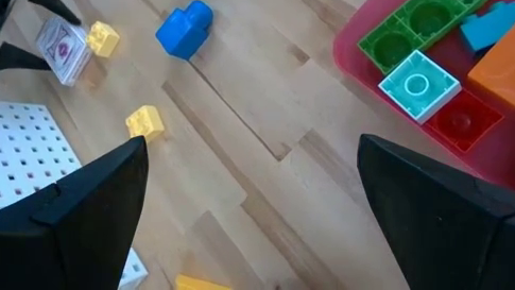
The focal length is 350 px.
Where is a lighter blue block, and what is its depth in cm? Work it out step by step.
Location: (418, 86)
Opposite edges: (399, 64), (441, 106)
Apparent size = √((441 - 399)² + (106 - 64)²) = 59 px
Physical size ≈ 3.5 cm
Distance from the camera = focal length × physical size / apparent size = 350 × 3.5 / 59 = 20.8 cm
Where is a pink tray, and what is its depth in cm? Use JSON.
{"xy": [501, 155], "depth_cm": 22.9}
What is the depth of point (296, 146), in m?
0.303
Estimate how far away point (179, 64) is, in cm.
38.0
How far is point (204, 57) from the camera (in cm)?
36.4
